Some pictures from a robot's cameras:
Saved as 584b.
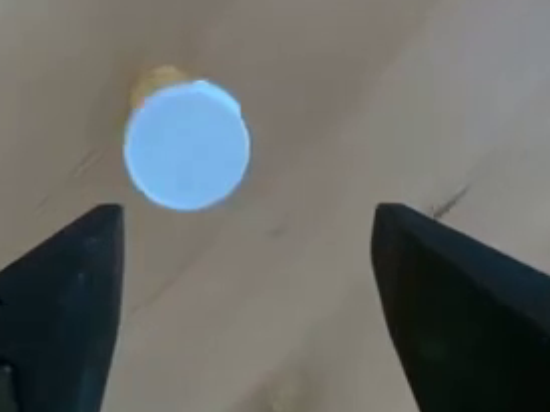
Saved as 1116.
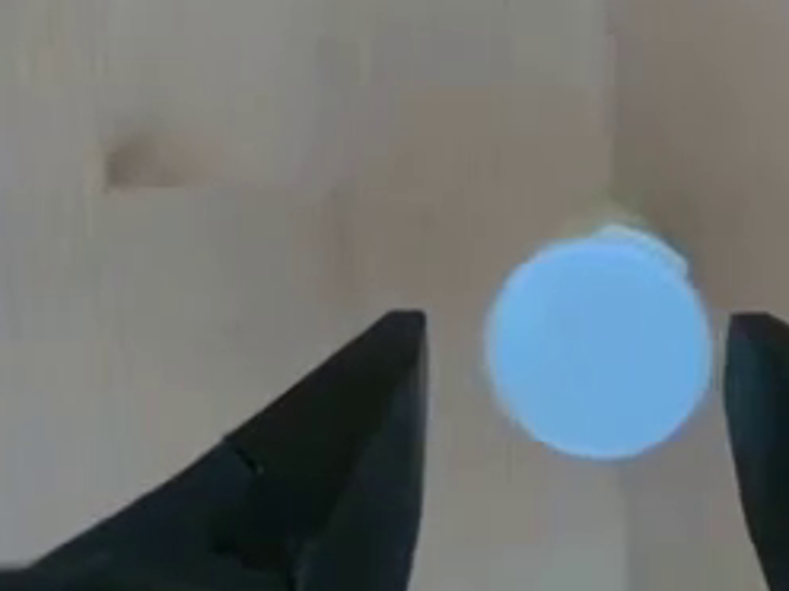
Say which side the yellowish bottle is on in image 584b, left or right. left
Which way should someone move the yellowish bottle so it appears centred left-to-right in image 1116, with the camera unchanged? left
